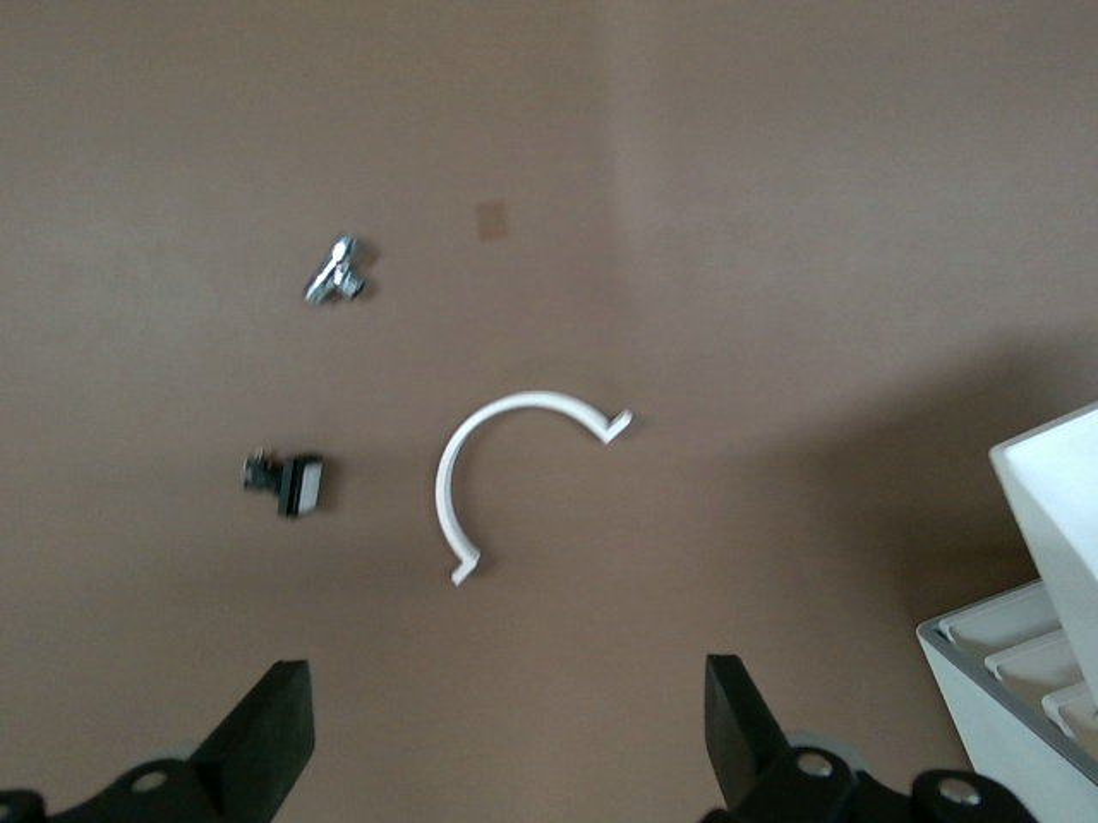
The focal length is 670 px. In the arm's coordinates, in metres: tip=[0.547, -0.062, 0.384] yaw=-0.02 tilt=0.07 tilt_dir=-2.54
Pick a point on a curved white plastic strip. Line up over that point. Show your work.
Curved white plastic strip: at (555, 402)
Going straight down, the gripper lands at: (570, 432)
Gap right in the image ≈ -0.013 m
Gap up in the image ≈ 0.027 m
Image right, in the arm's axes = (cos(yaw), sin(yaw)) = (cos(-0.02), sin(-0.02)) = (1.000, -0.020)
Image up, in the arm's axes = (-sin(yaw), cos(yaw)) = (0.020, 1.000)
Move = gap right * image right + gap up * image up = -0.013 * (1.000, -0.020) + 0.027 * (0.020, 1.000) = (-0.012, 0.027) m
Goal = tip + move = (0.547, -0.062) + (-0.012, 0.027) = (0.535, -0.035) m
Distance to move = sqrt((-0.012)^2 + 0.027^2) = 0.030 m
Lined up before the move (within 0.02 m)? 0.030 >= 0.02, so no
